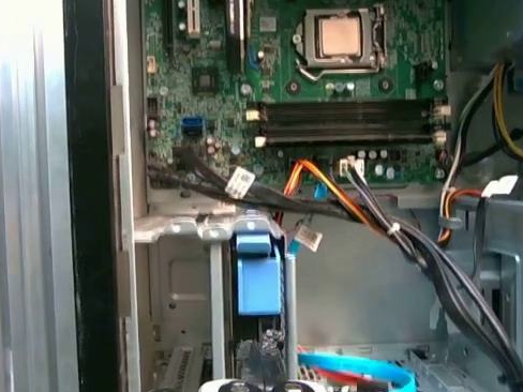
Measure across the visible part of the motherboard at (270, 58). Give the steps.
True span ≈ 24.2 cm
Edge pixels: (146, 58), (445, 58)
Span in the image = 445 − 146 = 299 px
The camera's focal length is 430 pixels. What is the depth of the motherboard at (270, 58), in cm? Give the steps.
Depth = focal length × true span ÷ span in the image = 430 × 24.2 ÷ 299 = 34.8 cm
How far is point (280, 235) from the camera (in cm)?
21.5
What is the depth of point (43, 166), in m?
0.361
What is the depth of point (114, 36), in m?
0.191
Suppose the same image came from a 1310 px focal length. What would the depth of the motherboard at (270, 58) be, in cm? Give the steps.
Depth = focal length × true span ÷ span in the image = 1310 × 24.2 ÷ 299 = 106.0 cm
